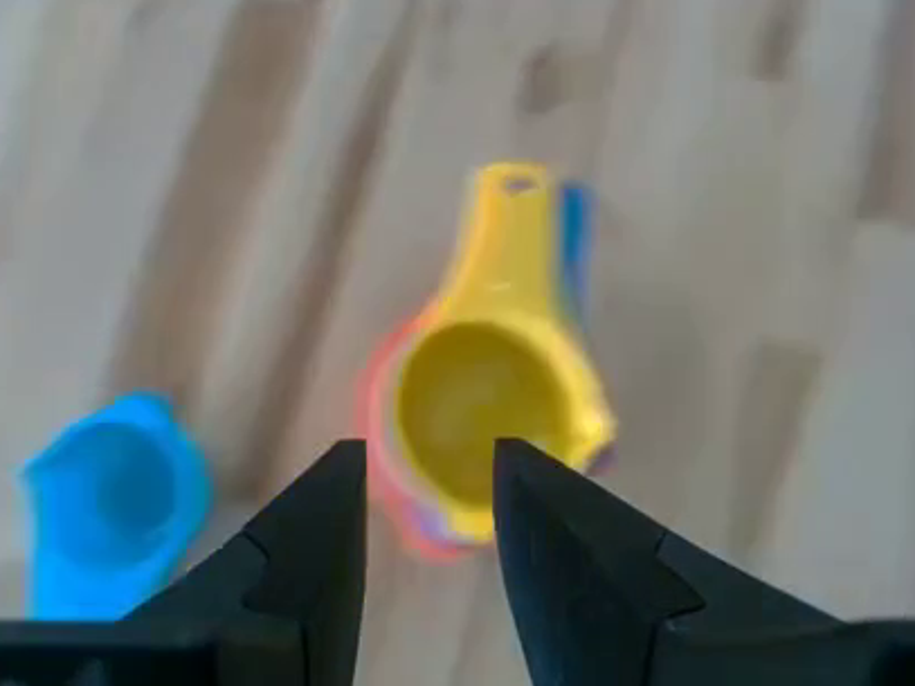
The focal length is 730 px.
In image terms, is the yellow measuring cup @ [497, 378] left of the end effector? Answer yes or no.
No
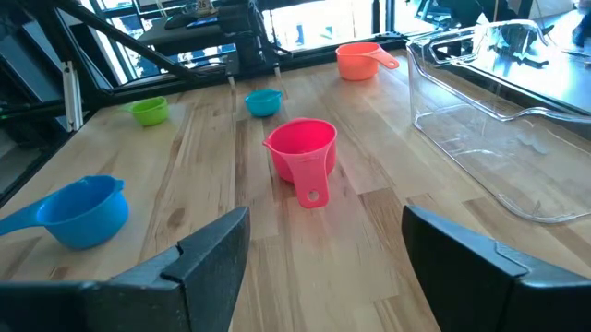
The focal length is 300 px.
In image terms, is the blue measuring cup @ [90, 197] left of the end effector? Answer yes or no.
Yes
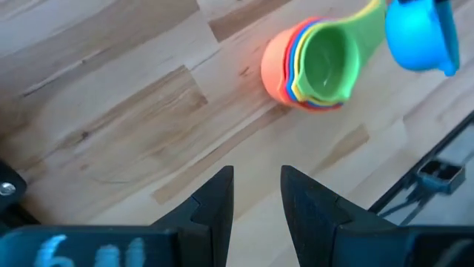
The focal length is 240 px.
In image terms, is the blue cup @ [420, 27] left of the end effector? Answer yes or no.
No
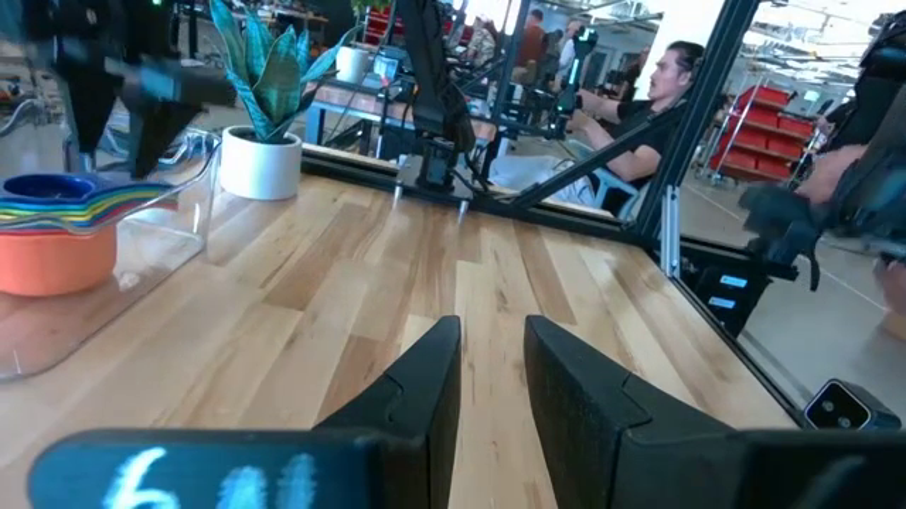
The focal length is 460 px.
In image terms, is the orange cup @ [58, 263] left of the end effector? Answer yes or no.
Yes
